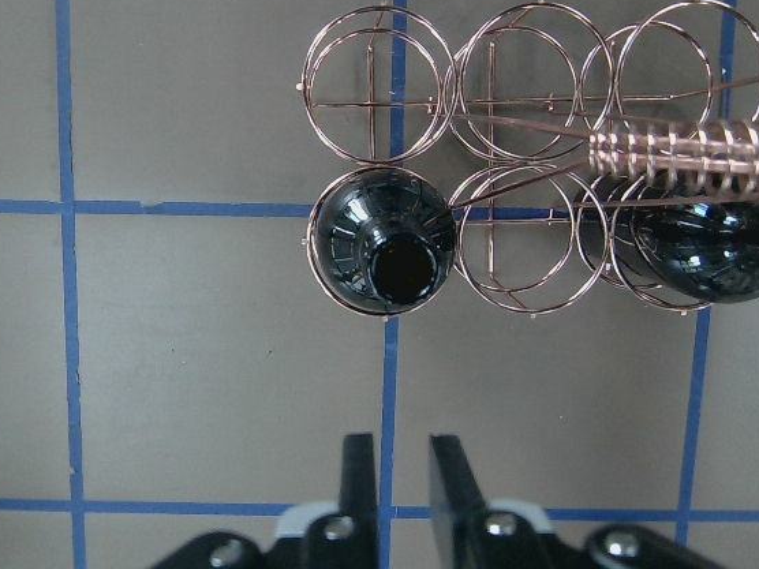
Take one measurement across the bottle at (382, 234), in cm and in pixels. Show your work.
Actual size: about 7.5 cm
Edge pixels: (382, 167), (382, 314)
Apparent size = 314 - 167 = 147 px
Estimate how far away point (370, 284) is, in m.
0.220
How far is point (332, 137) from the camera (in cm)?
46.7
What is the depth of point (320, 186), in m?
0.470
